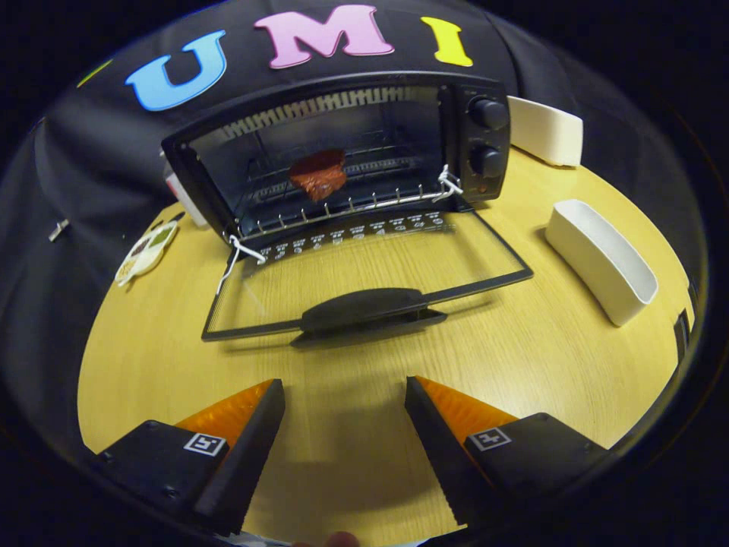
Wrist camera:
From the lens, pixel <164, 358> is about 19.2 centimeters away.
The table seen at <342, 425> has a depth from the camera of 14.0 centimeters.
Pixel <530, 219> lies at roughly 26.4 centimeters from the camera.
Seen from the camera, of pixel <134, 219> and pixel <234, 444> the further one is pixel <134, 219>.
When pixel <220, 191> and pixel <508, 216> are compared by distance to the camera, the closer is pixel <220, 191>.
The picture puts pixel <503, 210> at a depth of 27.9 centimeters.
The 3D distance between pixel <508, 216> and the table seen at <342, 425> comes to 31.2 centimeters.
